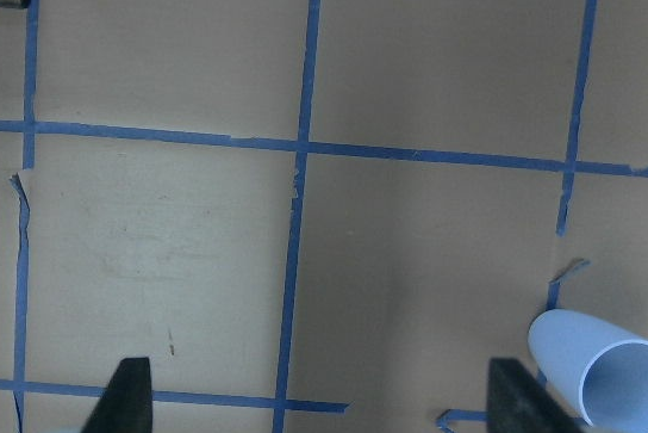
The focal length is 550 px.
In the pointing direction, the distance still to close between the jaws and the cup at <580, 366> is 0.242 m.
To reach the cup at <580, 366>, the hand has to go right.
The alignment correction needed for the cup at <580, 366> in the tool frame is 0.219 m right and 0.115 m down.
